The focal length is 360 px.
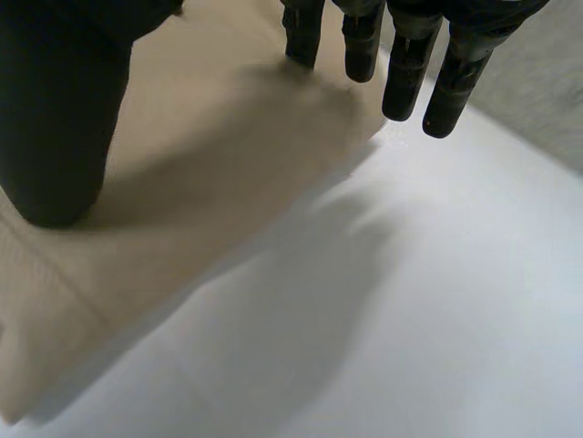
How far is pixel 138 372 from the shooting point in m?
0.15

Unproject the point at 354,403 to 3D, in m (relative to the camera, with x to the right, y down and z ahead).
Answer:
(0.031, 0.088, 0.167)

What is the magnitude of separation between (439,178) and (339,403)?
0.657 ft

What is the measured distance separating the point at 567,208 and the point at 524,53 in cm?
23.6

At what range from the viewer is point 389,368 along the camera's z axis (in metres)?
0.18

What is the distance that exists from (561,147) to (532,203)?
0.20 metres

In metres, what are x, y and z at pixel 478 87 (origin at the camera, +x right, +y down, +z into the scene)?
(0.273, -0.185, 0.511)

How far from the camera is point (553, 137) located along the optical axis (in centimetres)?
47.2

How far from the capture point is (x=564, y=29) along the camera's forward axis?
434 mm

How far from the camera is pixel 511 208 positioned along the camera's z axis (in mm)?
306

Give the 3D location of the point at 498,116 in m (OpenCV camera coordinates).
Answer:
(0.299, -0.142, 0.506)

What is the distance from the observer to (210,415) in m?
0.15

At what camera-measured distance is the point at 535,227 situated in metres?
0.29

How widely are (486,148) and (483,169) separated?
68mm

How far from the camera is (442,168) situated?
0.31 m

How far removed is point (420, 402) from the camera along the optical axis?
0.18m

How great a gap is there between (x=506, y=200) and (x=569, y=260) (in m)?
0.07
